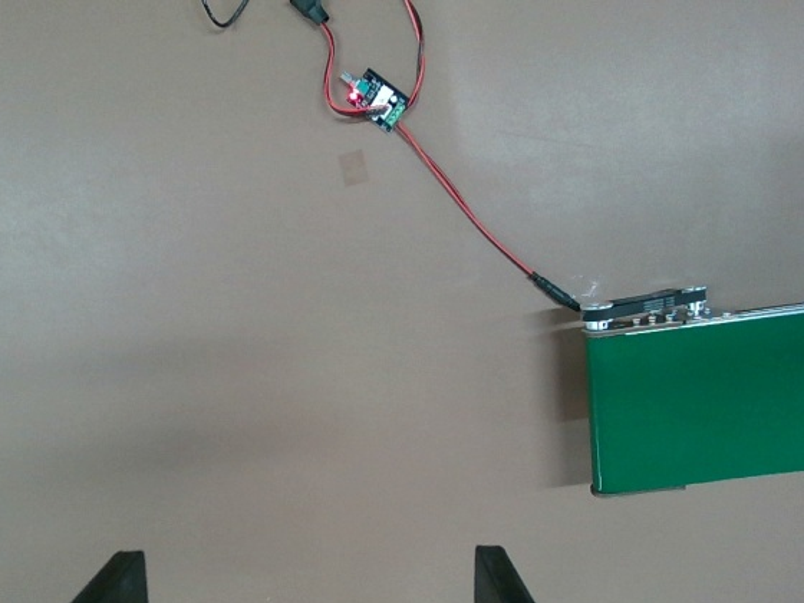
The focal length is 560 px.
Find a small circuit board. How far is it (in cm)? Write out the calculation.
Pixel: (371, 92)
Endpoints: (345, 74), (400, 117)
Apparent span = √((400 − 345)² + (117 − 74)²) = 70 px
Actual span ≈ 6.4 cm
Distance = focal length × actual span / apparent span = 560 × 6.4 / 70 = 51.2 cm
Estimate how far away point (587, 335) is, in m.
0.488
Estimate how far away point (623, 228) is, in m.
0.530
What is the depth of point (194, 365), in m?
0.569
